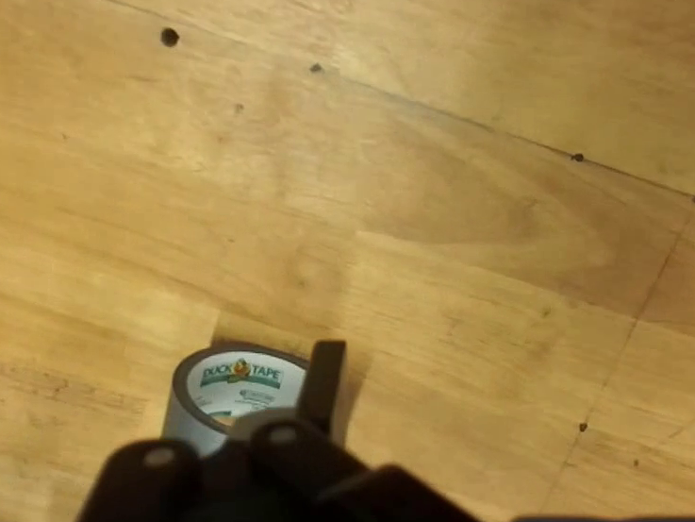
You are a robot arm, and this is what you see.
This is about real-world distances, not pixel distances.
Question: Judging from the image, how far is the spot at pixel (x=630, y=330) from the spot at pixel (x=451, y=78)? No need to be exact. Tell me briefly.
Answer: Approximately 18 centimetres.

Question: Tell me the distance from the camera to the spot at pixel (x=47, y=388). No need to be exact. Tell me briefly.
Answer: 47 centimetres, roughly.

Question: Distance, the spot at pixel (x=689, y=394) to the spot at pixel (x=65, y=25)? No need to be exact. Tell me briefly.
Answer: Looks like 40 centimetres.

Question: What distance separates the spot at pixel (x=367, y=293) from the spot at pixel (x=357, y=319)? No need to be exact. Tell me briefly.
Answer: ~2 centimetres

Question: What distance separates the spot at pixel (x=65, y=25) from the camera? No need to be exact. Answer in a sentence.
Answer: Its depth is about 38 centimetres.

